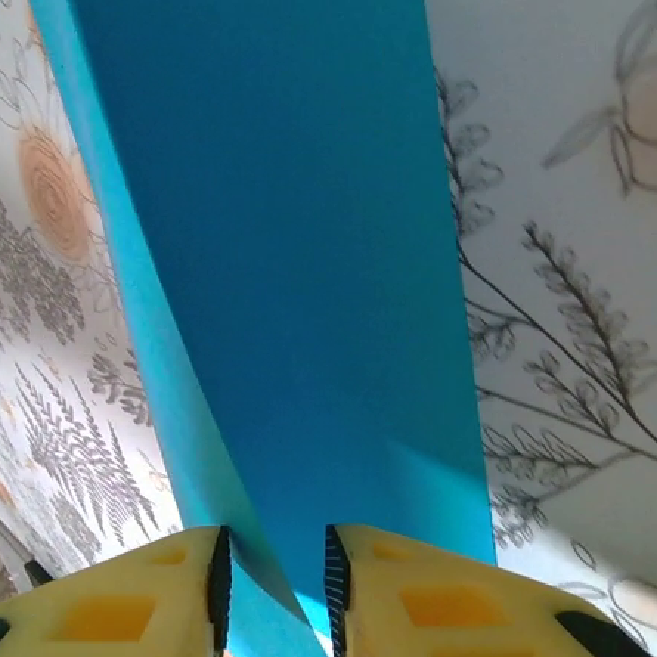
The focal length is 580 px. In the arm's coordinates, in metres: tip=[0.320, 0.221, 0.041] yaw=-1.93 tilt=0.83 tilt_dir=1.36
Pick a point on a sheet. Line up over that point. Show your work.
Sheet: at (282, 242)
Spot straight below the gripper: (278, 549)
Offset right in the picture: about -0.006 m
Offset up in the picture: about 0.049 m
Picture right, in the arm's axes = (cos(yaw), sin(yaw)) = (cos(-1.93), sin(-1.93)) = (-0.352, -0.936)
Picture up, in the arm's axes = (-sin(yaw), cos(yaw)) = (0.936, -0.352)
Move = offset right * picture right + offset up * picture up = -0.006 * (-0.352, -0.936) + 0.049 * (0.936, -0.352) = (0.048, -0.012) m
Goal = tip + move = (0.320, 0.221) + (0.048, -0.012) = (0.368, 0.209) m
Length of the move = sqrt(0.048^2 + (-0.012)^2) = 0.049 m
Lined up before the move (within 0.02 m)? 0.049 >= 0.02, so no
